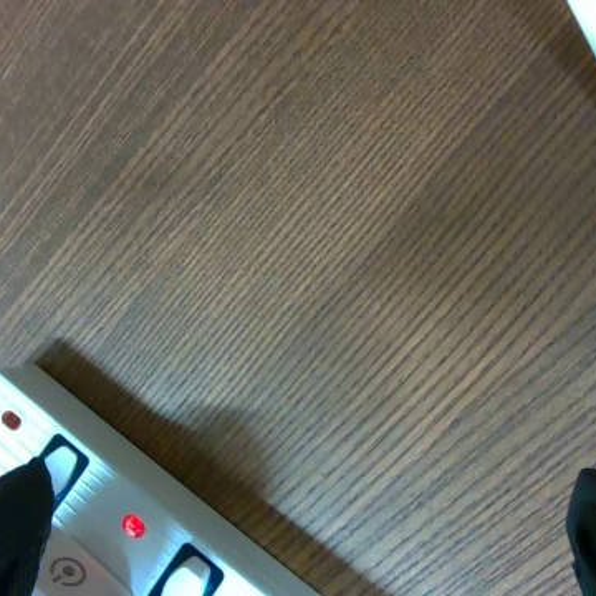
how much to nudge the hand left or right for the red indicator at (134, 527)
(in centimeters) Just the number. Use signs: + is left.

5.2

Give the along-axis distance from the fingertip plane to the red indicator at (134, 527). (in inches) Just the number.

1.7

